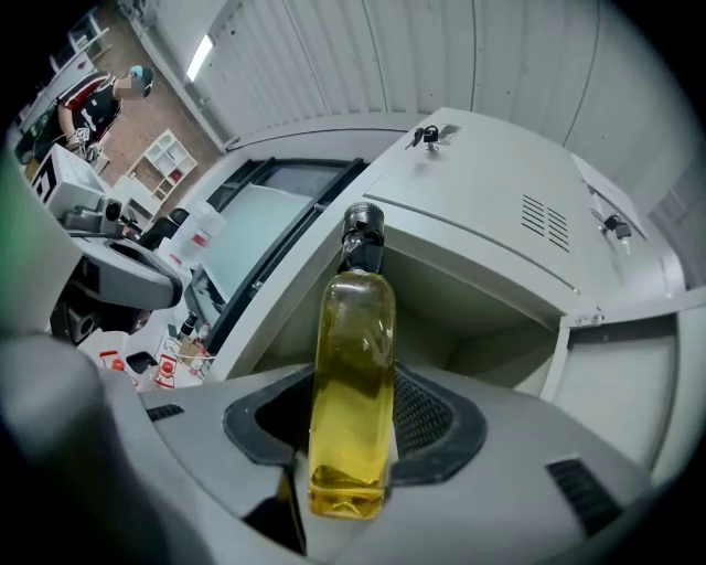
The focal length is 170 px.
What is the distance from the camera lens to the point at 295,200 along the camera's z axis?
154.2 centimetres

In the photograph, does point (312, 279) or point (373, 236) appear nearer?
point (373, 236)

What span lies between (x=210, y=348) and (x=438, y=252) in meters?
1.539

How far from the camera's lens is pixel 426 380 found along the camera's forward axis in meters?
0.075

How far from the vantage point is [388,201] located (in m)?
0.175

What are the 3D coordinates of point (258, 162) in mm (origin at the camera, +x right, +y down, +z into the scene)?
(-1819, -2196, 2451)

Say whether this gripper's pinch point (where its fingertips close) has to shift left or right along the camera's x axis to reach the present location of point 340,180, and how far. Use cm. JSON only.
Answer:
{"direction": "left", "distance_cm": 13.9}

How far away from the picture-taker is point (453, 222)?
14.5 centimetres

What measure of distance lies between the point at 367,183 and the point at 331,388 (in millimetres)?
221

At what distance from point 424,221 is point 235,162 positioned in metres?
3.955

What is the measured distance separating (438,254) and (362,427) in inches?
5.93

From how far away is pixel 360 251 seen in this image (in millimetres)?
117

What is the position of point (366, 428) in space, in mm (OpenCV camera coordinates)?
(6, 90, 81)

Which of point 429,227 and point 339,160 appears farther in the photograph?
point 339,160

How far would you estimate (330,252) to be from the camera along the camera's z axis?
7.26 inches

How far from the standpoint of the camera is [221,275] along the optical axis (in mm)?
1373

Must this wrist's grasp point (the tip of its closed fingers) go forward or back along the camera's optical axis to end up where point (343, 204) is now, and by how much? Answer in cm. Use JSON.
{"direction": "forward", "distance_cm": 8.3}

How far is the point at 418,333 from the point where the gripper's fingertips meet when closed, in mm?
426

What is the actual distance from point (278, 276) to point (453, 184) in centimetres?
22.7

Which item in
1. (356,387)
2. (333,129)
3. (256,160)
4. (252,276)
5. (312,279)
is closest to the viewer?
(356,387)

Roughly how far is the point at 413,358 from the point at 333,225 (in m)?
0.439

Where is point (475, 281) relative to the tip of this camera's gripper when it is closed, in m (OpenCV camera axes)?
(0.120, -0.052, 0.031)

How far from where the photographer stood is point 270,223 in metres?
1.470

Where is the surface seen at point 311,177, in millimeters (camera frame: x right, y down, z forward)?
(-519, -1202, 1716)

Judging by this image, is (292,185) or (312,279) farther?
(292,185)

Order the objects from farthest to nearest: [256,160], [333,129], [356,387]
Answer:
[256,160] > [333,129] > [356,387]

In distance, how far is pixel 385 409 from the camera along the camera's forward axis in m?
0.084
